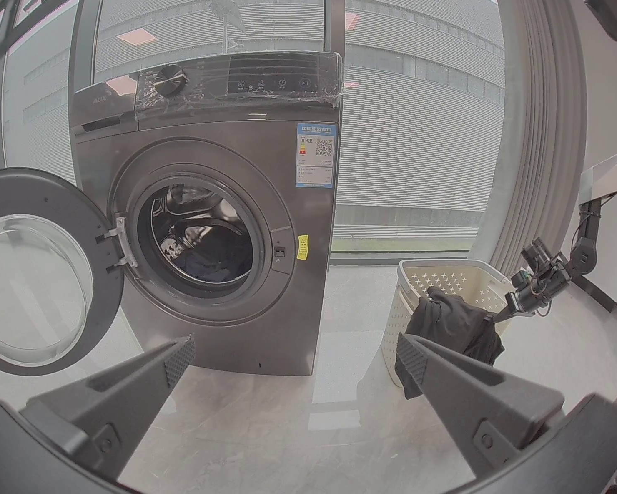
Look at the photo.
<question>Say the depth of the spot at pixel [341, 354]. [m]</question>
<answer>~0.745m.</answer>
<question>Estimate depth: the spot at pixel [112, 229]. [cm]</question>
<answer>~37.3cm.</answer>
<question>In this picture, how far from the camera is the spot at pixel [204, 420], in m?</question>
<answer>~0.476m.</answer>
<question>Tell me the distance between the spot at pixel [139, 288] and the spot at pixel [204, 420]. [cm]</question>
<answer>~41.4cm.</answer>
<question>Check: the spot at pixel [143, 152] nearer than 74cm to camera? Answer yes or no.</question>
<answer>Yes.</answer>
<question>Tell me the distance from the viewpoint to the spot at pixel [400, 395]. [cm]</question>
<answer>~59.2cm.</answer>
